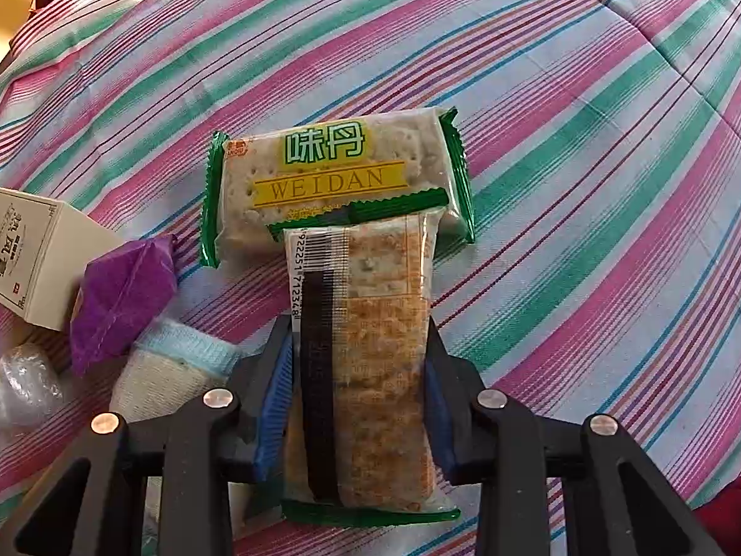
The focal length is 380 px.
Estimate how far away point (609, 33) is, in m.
0.177
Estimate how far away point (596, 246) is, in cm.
13.4
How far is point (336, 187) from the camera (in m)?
0.141
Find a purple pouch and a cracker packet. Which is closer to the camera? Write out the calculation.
Purple pouch: at (128, 287), depth ~ 11.2 cm
Cracker packet: at (269, 183), depth ~ 14.5 cm
Depths: 11.2 < 14.5
Closer to the camera: purple pouch
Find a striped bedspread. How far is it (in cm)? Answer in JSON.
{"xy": [661, 268], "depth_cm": 12.6}
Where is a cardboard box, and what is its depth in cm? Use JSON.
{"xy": [27, 251], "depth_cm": 11.5}
